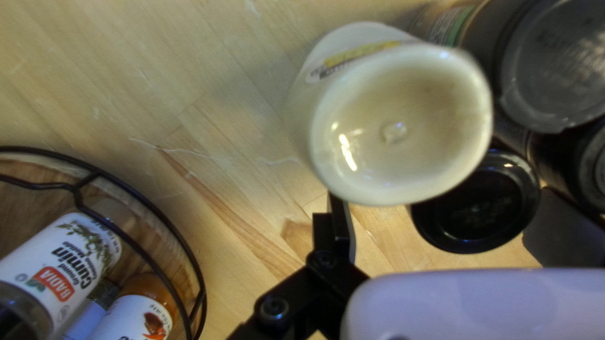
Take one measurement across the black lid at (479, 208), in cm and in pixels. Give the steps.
True size ≈ 4.3 cm
Edges: (430, 244), (532, 172)
Size in the image = sqrt((532 - 430)^2 + (244 - 172)^2) = 125 px
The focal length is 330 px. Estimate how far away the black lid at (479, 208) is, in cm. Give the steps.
Distance = focal length * true size / size in the image = 330 * 4.3 / 125 = 11.4 cm
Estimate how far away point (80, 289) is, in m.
0.17
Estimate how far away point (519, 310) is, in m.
0.07
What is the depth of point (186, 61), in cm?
20.5
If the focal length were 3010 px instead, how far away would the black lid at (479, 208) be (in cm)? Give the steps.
Distance = focal length * true size / size in the image = 3010 * 4.3 / 125 = 103.5 cm
